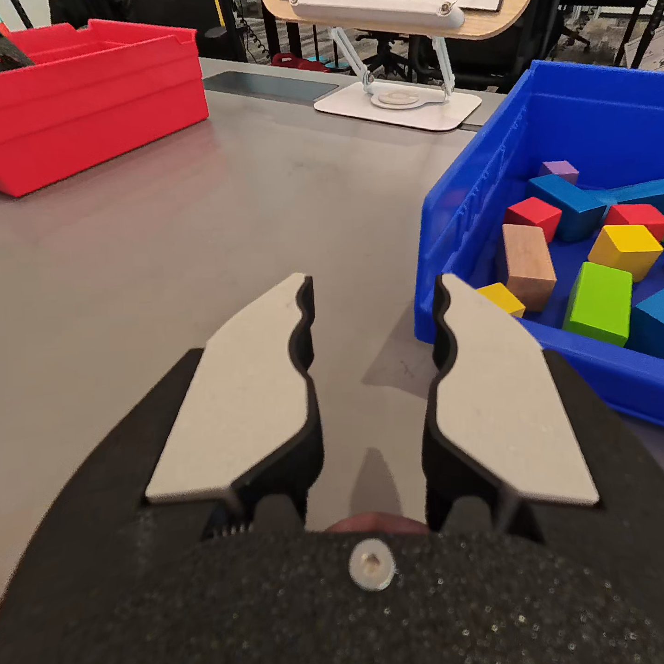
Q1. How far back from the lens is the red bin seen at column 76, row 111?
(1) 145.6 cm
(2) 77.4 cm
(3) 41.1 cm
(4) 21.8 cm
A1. 3

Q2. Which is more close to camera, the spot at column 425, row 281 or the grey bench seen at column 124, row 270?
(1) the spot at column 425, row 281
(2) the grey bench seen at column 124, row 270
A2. 1

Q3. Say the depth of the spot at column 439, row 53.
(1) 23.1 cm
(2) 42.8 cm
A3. 2

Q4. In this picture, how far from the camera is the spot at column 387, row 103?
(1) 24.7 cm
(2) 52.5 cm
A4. 2

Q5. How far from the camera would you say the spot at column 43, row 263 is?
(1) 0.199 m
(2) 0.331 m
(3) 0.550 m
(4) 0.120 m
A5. 2

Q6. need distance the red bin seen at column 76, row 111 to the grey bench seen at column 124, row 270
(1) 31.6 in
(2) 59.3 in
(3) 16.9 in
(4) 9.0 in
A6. 4

